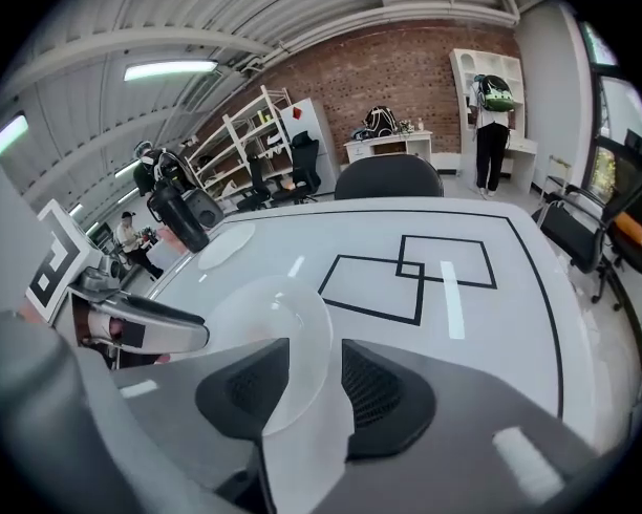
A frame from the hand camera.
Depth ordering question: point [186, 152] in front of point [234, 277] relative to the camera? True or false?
False.

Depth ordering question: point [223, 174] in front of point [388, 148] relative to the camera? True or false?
False.

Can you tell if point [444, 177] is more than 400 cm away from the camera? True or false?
False.

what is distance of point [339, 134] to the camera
230 cm.

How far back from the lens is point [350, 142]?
202 cm.

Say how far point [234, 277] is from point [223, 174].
387 cm.

